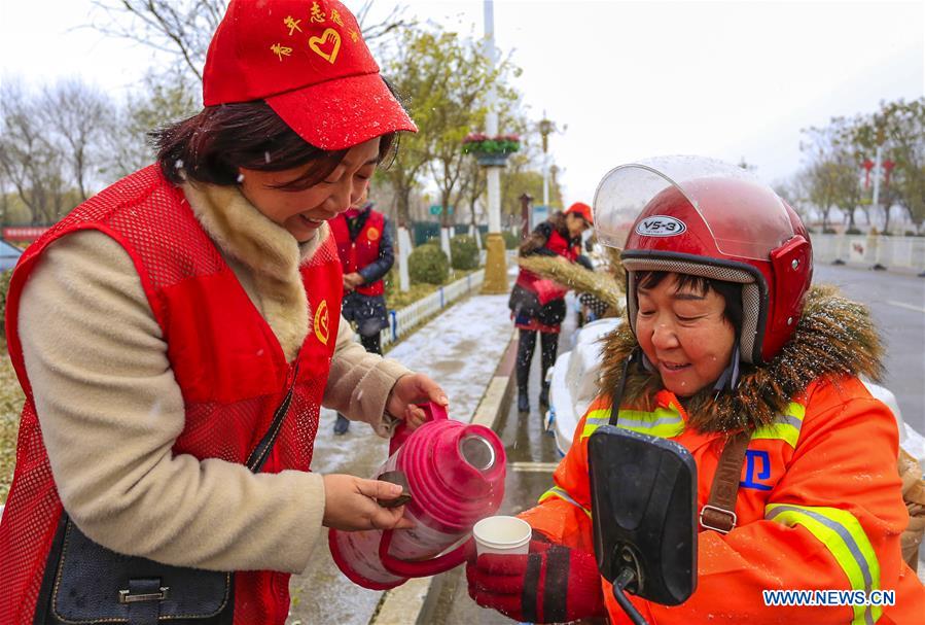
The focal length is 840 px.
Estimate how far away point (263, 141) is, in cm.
92.7
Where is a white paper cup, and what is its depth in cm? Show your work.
Pixel: (502, 535)
Endpoints: (472, 534), (531, 535)
Apparent size = √((531 - 472)² + (535 - 534)²) = 59 px
True size ≈ 7.4 cm
Distance from the camera = focal length · true size / apparent size = 840 · 7.4 / 59 = 105.4 cm
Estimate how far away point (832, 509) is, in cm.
99.2
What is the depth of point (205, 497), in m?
0.88
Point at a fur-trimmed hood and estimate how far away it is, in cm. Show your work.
Pixel: (773, 381)
Endpoints: (600, 391), (880, 340)
Apparent size = √((880 - 600)² + (391 - 340)²) = 285 px
True size ≈ 38.5 cm
Distance from the camera = focal length · true size / apparent size = 840 · 38.5 / 285 = 113.5 cm
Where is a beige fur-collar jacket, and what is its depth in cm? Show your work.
Pixel: (145, 400)
Endpoints: (99, 233), (244, 569)
Apparent size = √((244 - 99)² + (569 - 233)²) = 366 px
True size ≈ 37.4 cm
Distance from the camera = focal length · true size / apparent size = 840 · 37.4 / 366 = 85.8 cm
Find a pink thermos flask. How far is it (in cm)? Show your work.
Pixel: (433, 506)
Endpoints: (365, 586), (485, 427)
Apparent size = √((485 - 365)² + (586 - 427)²) = 199 px
True size ≈ 25.3 cm
Distance from the camera = focal length · true size / apparent size = 840 · 25.3 / 199 = 106.8 cm
